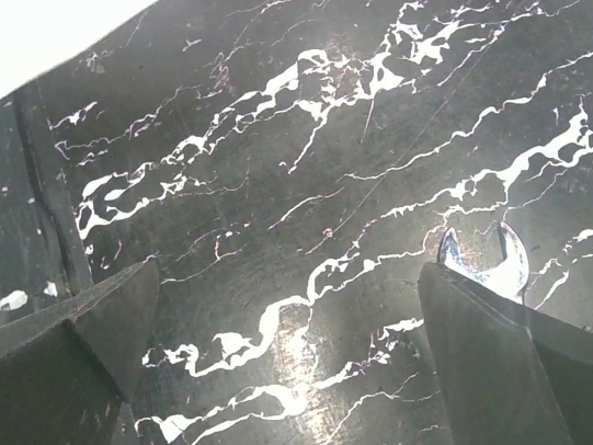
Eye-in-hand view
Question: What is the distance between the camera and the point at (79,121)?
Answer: approximately 36.7 cm

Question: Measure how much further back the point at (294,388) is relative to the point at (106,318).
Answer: approximately 16.7 cm

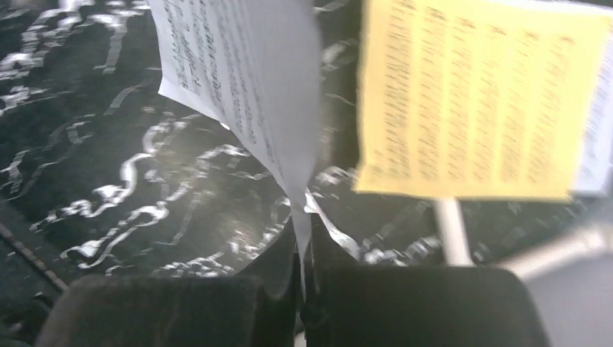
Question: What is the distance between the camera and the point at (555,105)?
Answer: approximately 37.8 cm

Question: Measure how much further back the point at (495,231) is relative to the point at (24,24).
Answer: approximately 9.6 cm

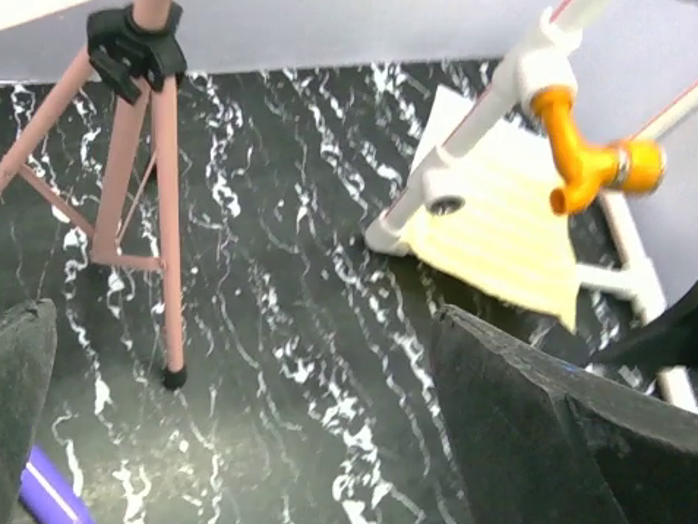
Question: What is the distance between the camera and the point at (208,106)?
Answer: approximately 72.5 cm

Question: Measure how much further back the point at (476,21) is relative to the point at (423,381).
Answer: approximately 23.6 cm

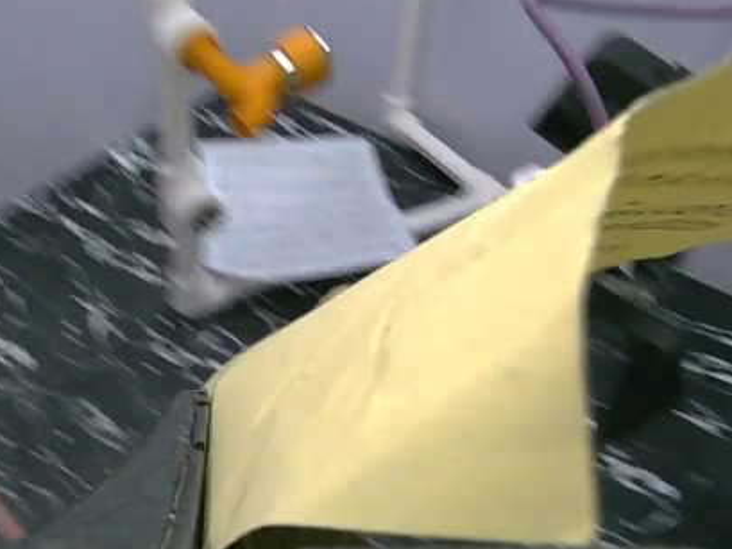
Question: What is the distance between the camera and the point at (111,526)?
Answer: approximately 7.7 cm

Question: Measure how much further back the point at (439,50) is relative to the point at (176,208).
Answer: approximately 32.0 cm

